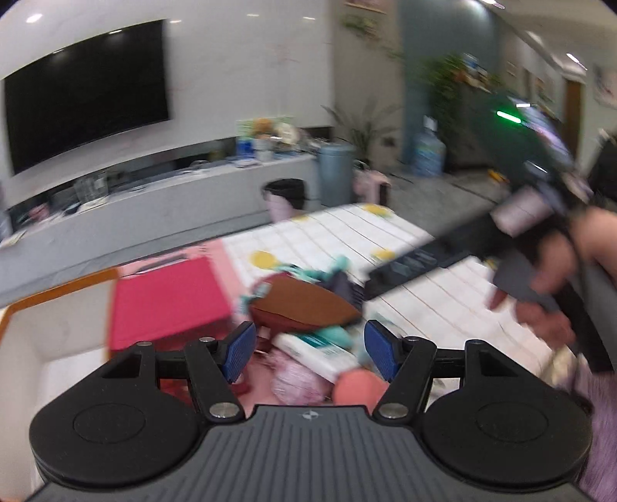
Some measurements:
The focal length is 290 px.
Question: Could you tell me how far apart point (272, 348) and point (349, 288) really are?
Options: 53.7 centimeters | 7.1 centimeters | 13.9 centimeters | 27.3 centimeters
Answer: 13.9 centimeters

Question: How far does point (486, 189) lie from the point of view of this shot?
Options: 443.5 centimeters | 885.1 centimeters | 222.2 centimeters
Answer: 222.2 centimeters

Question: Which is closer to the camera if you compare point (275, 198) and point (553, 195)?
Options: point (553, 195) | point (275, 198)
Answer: point (553, 195)

